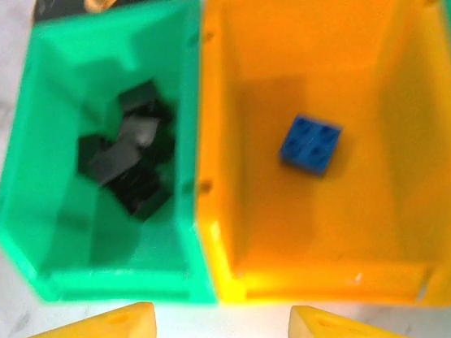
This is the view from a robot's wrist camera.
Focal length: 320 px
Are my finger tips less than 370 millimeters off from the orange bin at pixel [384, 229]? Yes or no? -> yes
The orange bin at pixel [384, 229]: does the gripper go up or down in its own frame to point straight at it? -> down
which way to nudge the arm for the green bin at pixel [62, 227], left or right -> left
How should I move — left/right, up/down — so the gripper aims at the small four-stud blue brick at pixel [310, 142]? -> right 56 millimeters; up 18 millimeters
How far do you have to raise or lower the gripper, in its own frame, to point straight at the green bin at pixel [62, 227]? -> down 37 millimeters
